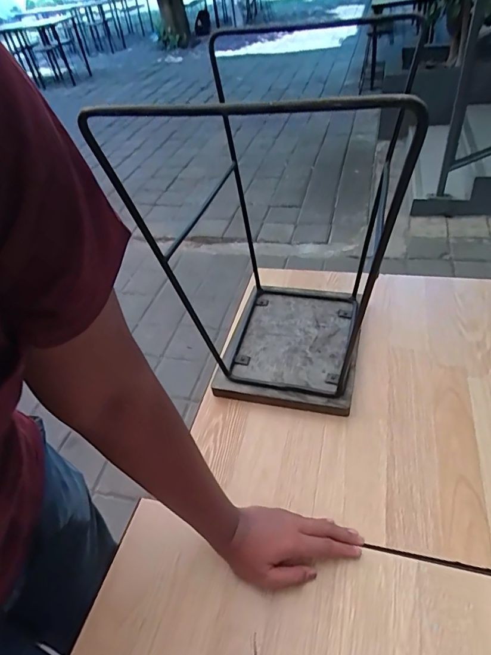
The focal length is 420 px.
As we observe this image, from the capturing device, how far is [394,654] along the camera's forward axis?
45.8cm

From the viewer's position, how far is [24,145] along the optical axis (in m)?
0.221

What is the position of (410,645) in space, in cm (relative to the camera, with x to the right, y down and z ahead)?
(18.0, 34.7, 46.2)

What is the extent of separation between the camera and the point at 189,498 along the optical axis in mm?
495

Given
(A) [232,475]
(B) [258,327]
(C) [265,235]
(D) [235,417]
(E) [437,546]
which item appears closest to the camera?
(E) [437,546]

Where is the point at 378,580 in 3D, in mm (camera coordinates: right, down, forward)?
(160, 303, 509)

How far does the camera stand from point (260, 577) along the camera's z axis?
50.8 centimetres

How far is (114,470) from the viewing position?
144.3 cm

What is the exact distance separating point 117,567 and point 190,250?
2.283 m

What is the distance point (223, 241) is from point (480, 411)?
2.163 meters

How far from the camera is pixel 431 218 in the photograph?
2.532m

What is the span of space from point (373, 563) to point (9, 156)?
558 millimetres

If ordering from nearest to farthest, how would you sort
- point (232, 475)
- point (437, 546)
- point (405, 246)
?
point (437, 546) < point (232, 475) < point (405, 246)

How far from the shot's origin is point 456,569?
20.24 inches

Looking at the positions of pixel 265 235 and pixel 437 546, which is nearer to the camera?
pixel 437 546

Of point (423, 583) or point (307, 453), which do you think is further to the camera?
point (307, 453)

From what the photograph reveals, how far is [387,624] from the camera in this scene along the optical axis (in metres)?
0.482

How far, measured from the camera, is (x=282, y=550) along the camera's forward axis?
20.20 inches

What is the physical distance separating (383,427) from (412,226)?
2072 millimetres

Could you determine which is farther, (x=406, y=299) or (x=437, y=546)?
(x=406, y=299)

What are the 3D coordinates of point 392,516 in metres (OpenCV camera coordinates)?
(0.204, 0.261, 0.588)

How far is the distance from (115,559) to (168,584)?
0.305ft

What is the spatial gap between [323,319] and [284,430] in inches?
10.13
